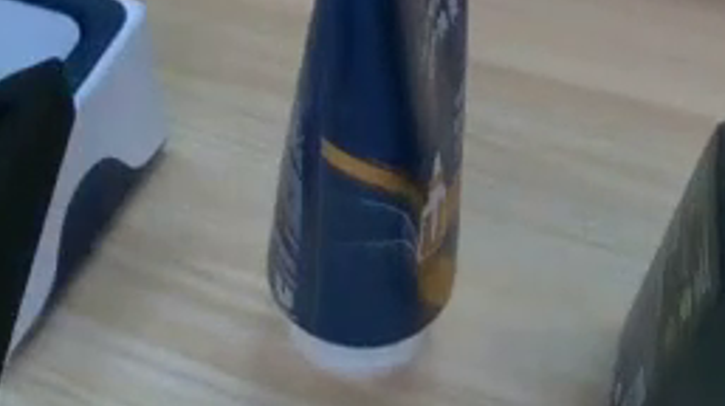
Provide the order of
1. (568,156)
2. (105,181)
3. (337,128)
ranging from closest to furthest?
1. (337,128)
2. (105,181)
3. (568,156)

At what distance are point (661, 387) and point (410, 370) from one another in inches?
3.58

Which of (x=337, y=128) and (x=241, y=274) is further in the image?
(x=241, y=274)

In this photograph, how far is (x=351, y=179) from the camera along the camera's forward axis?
0.698 feet

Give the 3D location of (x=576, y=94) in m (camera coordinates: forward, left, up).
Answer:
(0.401, -0.093, 0.048)

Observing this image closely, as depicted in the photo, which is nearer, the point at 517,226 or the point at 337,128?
the point at 337,128

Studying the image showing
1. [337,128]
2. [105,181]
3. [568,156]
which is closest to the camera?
[337,128]

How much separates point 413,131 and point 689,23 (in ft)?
0.93

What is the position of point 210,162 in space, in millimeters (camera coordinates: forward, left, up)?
(364, 61, 16)

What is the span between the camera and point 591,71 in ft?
1.35

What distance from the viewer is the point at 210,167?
36.1cm

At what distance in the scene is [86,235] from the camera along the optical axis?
31.4cm

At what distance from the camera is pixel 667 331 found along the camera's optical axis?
0.25 m

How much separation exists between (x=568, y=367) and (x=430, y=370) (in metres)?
0.05

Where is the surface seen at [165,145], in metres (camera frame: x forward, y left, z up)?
(0.369, 0.080, 0.023)

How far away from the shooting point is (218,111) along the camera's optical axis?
0.38 m

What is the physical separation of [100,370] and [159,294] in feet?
0.11

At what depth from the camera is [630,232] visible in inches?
13.93

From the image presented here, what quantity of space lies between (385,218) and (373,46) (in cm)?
5.3

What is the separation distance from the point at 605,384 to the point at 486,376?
1.55 inches

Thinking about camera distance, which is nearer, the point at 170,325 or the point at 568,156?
the point at 170,325

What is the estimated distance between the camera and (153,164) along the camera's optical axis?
36.1 cm

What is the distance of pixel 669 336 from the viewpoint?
0.793 feet
